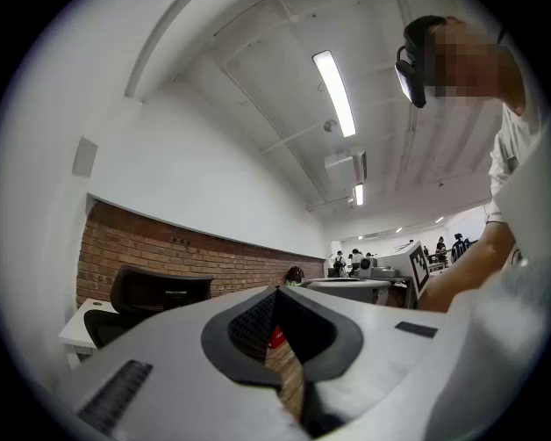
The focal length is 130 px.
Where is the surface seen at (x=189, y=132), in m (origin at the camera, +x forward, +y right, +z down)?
(1.226, -1.010, -1.036)

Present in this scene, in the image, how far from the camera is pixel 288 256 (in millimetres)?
2777

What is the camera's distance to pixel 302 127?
7.290 feet

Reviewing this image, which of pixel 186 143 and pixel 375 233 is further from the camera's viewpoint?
pixel 375 233

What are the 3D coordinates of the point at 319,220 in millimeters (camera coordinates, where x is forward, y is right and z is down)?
(4962, 1715, 19)

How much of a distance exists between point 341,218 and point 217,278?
16.077ft

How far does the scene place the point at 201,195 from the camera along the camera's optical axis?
1.316 m

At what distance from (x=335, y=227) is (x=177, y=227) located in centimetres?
508.7

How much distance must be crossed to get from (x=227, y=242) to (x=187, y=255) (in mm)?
536

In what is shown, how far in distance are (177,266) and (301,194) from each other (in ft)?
11.784

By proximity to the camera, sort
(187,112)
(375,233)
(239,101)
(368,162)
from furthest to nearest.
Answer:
1. (375,233)
2. (368,162)
3. (239,101)
4. (187,112)

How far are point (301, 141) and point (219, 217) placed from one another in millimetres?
2285

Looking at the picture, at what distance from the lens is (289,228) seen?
2881 millimetres

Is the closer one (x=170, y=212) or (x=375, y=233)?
(x=170, y=212)

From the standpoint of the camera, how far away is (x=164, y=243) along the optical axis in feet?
3.233

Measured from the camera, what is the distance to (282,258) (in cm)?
259.9

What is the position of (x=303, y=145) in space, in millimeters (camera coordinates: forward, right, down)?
(2614, 599, -1638)

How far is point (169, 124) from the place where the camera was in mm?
1009

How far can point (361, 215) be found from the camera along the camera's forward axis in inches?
178.33

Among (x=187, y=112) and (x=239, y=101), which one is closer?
(x=187, y=112)

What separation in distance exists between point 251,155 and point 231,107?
0.880 meters

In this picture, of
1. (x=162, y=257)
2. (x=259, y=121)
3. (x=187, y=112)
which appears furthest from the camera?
(x=259, y=121)

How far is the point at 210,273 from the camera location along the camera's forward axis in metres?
1.309
